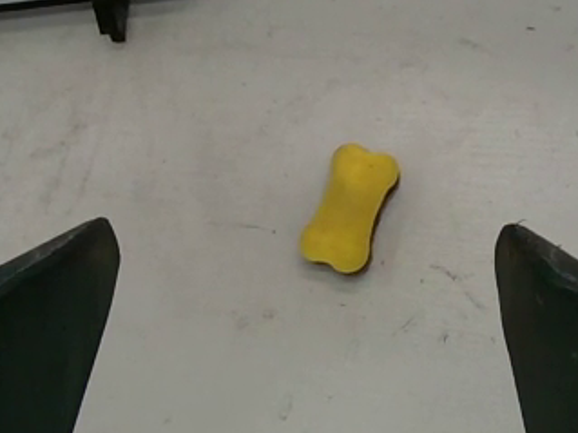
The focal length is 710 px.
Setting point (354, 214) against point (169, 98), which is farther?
point (169, 98)

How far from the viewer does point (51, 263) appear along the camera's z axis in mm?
121

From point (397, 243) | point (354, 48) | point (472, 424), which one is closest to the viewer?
point (472, 424)

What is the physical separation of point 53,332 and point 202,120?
0.339 m

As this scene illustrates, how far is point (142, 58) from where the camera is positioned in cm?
47.1

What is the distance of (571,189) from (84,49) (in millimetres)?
326

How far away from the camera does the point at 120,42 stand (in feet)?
1.563

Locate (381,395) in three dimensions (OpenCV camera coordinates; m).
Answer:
(0.051, 0.097, 0.392)

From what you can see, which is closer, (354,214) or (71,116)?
(354,214)

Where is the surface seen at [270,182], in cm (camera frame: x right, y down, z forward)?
(-1.1, -2.1, 43.3)

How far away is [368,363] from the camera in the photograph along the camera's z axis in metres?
0.397

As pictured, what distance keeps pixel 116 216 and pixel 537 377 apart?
36.1 centimetres

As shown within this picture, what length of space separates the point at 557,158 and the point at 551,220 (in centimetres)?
3.7

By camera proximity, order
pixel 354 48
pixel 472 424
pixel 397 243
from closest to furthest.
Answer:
pixel 472 424
pixel 397 243
pixel 354 48

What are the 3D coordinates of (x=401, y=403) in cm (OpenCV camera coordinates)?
(6.1, 10.0, 38.8)

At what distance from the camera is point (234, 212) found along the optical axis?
0.433 metres

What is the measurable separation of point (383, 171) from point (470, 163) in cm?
5.4

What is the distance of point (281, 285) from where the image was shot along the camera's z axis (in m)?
0.417

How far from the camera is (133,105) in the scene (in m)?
0.463

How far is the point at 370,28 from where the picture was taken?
0.444 meters

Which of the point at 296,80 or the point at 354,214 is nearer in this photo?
the point at 354,214

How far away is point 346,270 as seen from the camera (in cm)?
39.4

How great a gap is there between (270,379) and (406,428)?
0.259ft
